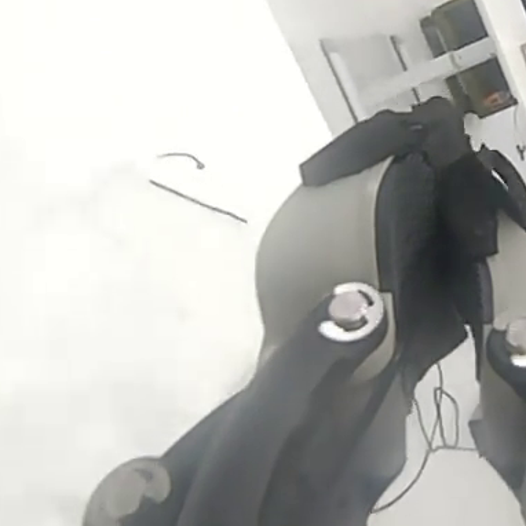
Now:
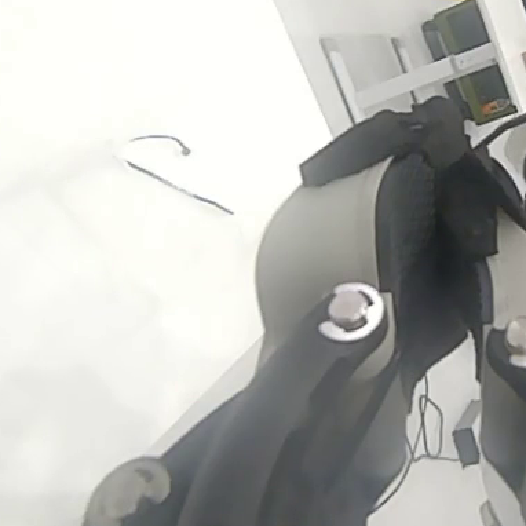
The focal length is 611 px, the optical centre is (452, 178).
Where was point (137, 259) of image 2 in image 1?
[155, 271]
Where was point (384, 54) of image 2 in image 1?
[384, 53]
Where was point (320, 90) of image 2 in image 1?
[320, 91]
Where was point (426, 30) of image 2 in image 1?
[424, 27]
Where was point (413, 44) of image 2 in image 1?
[412, 41]
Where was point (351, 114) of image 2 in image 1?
[354, 114]
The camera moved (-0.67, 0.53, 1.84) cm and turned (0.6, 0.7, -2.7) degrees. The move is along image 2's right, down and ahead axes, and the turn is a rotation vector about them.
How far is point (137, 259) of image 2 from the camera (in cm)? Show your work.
Match in image 1: (155, 271)
Lens distortion: small
Corrected for the turn = (155, 271) rotated by (-0.6, -0.7, 2.7) degrees = (141, 264)
Shift in y = 264 - 259 = 5 px, too small to triangulate
Depth ≈ 32.6 cm
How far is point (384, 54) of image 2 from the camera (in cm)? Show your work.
Match in image 1: (384, 53)
Lens distortion: small
Corrected for the turn = (384, 53) rotated by (-0.6, -0.7, 2.7) degrees = (382, 56)
Shift in x = 382 - 384 = -2 px, too small to triangulate
Depth ≈ 264.2 cm
